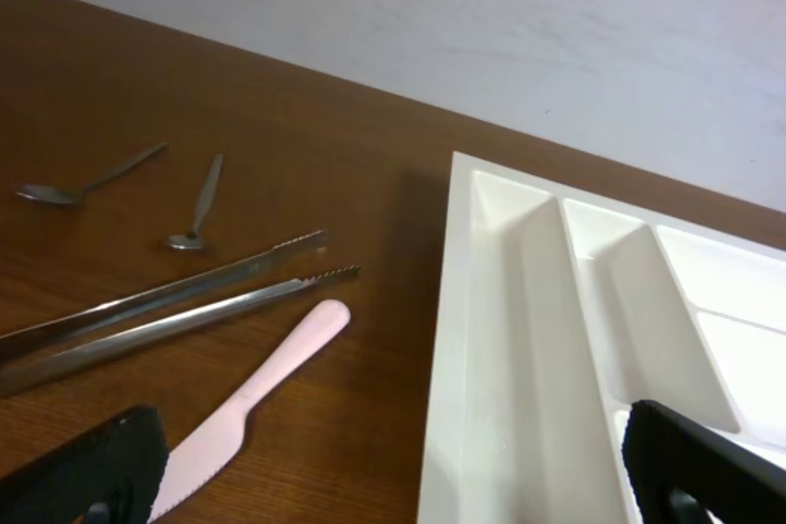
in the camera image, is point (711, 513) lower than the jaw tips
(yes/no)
yes
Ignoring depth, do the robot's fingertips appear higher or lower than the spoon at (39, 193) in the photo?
lower
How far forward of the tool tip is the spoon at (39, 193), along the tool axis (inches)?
9.2 inches
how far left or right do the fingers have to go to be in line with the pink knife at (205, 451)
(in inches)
3.5 inches left
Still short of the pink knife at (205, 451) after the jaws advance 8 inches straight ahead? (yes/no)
no
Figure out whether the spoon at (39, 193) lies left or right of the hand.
left
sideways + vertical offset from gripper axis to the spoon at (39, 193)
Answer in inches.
9.4 inches left; 1.2 inches down
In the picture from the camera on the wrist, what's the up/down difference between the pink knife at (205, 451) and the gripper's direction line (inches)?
4.2 inches down
